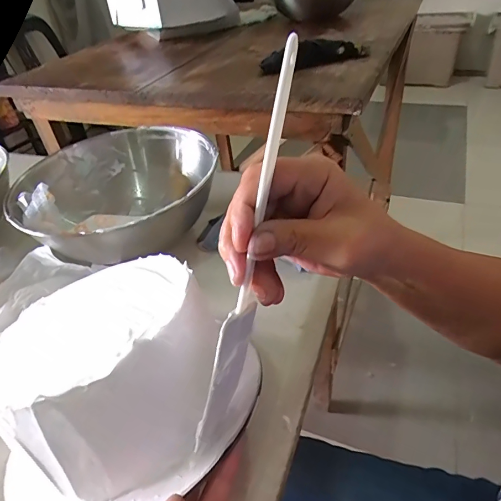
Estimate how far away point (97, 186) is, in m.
0.464
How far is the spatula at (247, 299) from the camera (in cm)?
22.0
